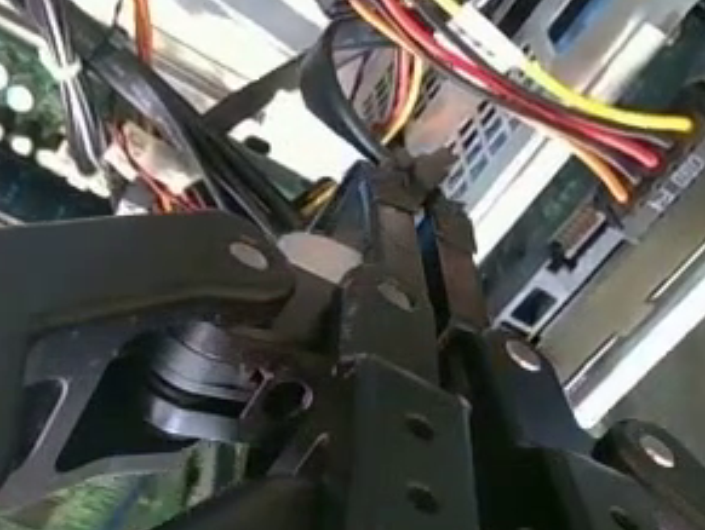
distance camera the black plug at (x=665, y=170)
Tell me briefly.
About 15.3 centimetres.
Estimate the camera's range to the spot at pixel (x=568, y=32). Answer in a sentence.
That's 19.0 centimetres.
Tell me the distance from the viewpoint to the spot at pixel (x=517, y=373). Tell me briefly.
Roughly 12.2 centimetres.
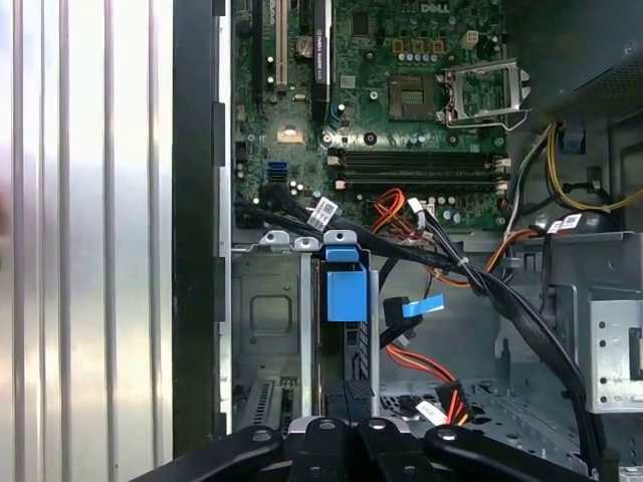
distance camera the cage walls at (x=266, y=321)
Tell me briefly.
About 35.9 centimetres.
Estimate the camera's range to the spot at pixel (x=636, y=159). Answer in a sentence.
That's 35.2 centimetres.
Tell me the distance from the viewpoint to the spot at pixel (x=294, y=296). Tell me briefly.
Roughly 36.1 centimetres.
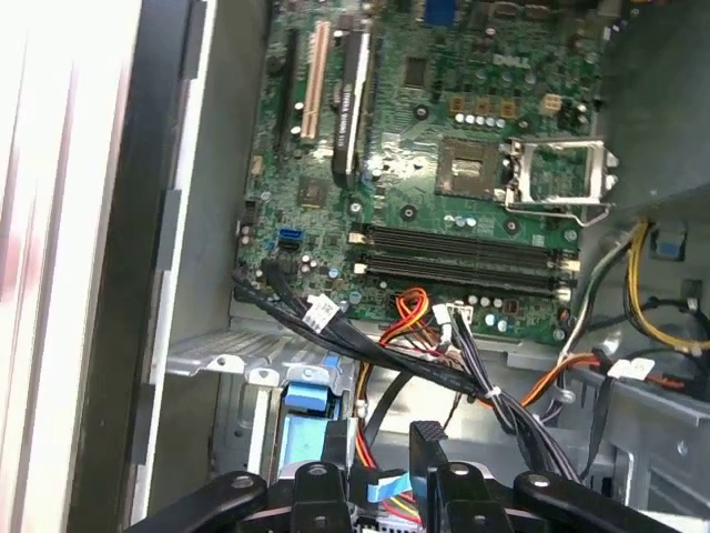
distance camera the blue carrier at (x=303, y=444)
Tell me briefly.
About 17.9 centimetres.
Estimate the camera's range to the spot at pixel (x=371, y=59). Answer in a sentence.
That's 26.1 centimetres.
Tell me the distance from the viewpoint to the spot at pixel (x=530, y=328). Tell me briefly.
Roughly 31.7 centimetres.
